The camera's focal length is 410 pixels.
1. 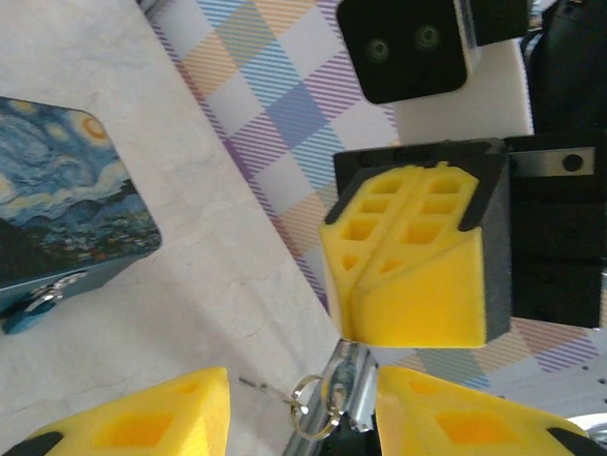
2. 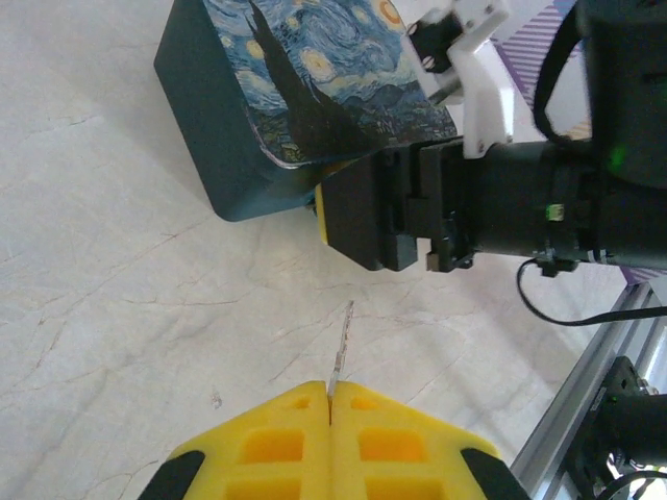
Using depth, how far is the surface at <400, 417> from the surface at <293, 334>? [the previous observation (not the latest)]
51.3 cm

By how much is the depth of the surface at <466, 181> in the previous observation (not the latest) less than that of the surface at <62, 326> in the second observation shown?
6.2 cm

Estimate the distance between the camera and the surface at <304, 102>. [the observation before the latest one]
72.9 cm

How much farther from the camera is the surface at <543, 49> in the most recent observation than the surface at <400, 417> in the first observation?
55.6 cm

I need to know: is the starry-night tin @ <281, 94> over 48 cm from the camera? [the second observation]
no

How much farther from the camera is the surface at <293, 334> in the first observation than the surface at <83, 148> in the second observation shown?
35.3 cm

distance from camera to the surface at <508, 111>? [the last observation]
18.5 cm

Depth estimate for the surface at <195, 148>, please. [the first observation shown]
61.6 cm

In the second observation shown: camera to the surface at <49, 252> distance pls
19.3 cm

